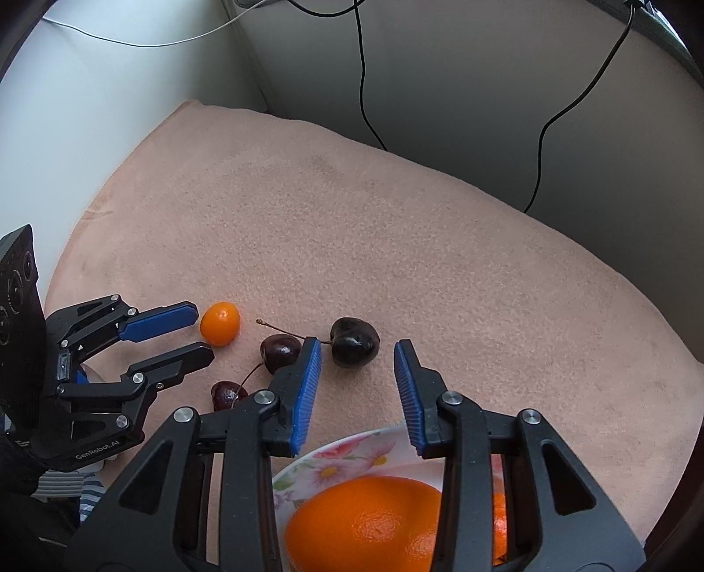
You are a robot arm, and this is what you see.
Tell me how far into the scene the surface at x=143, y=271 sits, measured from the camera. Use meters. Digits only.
0.197

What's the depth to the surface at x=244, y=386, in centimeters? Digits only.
15.1

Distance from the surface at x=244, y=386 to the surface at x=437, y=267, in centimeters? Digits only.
14.1

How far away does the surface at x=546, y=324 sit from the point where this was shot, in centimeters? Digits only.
13.6

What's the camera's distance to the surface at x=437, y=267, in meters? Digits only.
0.161

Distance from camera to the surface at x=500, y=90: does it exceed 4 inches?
yes

